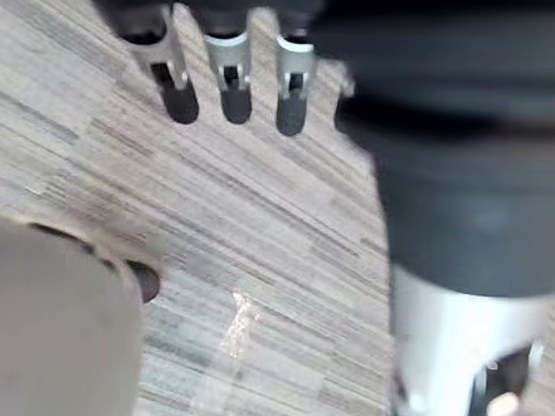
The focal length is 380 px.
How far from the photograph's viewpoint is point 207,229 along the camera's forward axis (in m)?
0.608

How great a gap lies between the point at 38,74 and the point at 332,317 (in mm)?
608

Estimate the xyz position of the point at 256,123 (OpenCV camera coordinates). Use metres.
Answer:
(-0.038, -0.146, 0.652)

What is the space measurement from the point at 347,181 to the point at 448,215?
0.653 metres

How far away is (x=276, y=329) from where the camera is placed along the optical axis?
2.152 feet

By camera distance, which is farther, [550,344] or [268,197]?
[550,344]

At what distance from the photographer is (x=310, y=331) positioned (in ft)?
2.248

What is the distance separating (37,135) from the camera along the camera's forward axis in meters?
0.509

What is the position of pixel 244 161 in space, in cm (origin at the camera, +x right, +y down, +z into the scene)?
(-5.6, -7.9, 64.0)

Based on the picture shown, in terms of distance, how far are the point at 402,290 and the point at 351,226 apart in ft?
2.096

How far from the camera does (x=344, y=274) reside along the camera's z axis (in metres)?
0.721

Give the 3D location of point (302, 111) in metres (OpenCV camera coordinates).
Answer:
(0.012, -0.047, 0.183)

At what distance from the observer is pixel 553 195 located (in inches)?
3.12

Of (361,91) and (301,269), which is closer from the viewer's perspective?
(361,91)

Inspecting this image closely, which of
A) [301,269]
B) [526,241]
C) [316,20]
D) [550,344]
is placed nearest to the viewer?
[316,20]

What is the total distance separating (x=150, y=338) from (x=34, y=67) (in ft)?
1.358

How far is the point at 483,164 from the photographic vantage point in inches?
3.28

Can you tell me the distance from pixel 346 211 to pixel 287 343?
0.266 m

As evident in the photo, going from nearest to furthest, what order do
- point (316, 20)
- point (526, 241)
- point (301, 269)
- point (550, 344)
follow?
1. point (316, 20)
2. point (526, 241)
3. point (301, 269)
4. point (550, 344)

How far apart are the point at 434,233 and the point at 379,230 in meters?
0.695

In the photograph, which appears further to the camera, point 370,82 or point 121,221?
point 121,221

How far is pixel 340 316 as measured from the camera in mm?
715

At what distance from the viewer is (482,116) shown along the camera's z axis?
0.235 ft
